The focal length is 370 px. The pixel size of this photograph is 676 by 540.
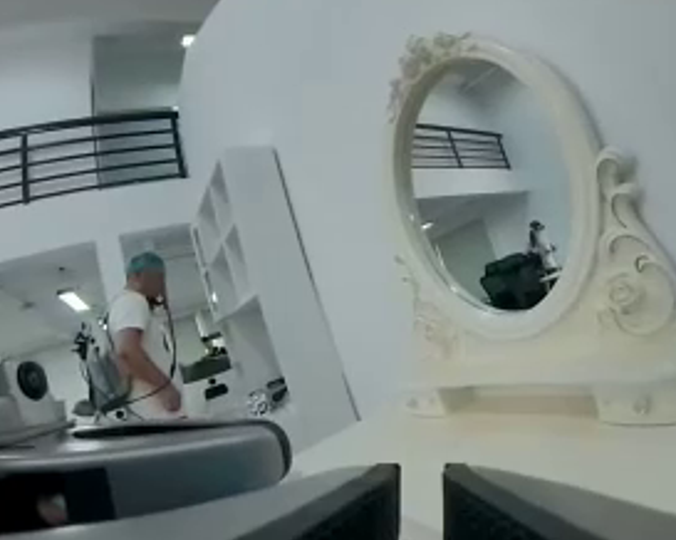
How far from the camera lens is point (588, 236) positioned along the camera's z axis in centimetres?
53.2

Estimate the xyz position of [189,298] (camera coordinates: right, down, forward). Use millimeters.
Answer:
(-1535, 285, 3843)

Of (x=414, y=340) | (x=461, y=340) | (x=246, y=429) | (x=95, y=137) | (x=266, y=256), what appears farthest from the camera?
(x=95, y=137)

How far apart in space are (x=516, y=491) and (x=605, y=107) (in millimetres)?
658

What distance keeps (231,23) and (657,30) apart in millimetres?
2223

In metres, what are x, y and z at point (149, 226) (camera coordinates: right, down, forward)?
(-1.767, -0.402, 3.437)

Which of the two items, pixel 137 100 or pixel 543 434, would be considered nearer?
pixel 543 434

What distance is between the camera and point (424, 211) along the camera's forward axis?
0.940 m

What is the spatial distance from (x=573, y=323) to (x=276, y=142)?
1.463 m

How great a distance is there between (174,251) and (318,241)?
109.73 inches

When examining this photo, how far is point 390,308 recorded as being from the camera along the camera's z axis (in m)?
1.173

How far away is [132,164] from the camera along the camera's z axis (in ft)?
11.703

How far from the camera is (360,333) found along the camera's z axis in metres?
1.381

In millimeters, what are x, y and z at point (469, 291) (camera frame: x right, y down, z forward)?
(315, 51, 860)

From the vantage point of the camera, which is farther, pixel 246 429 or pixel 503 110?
pixel 503 110

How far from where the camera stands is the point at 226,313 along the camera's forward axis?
2048 mm

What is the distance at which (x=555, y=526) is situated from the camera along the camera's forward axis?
59mm

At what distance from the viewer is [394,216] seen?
951 millimetres

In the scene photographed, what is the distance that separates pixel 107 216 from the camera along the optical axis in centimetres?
332.4

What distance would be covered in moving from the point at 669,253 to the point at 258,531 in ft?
2.173

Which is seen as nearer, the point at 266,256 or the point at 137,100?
the point at 266,256

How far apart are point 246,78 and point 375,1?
114.3cm

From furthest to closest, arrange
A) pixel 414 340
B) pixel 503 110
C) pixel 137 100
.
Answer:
pixel 137 100 → pixel 414 340 → pixel 503 110
